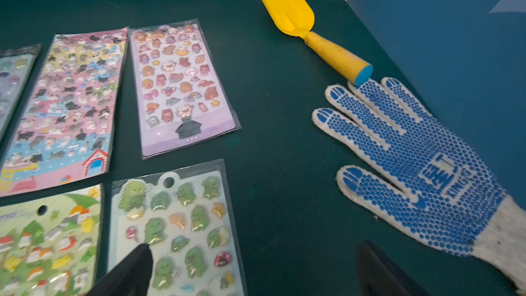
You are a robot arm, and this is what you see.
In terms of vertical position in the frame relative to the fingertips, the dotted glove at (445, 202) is further up.
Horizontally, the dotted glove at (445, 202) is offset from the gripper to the right.
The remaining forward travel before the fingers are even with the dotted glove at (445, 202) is 4 inches.
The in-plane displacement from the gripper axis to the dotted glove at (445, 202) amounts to 7 inches right and 2 inches down.
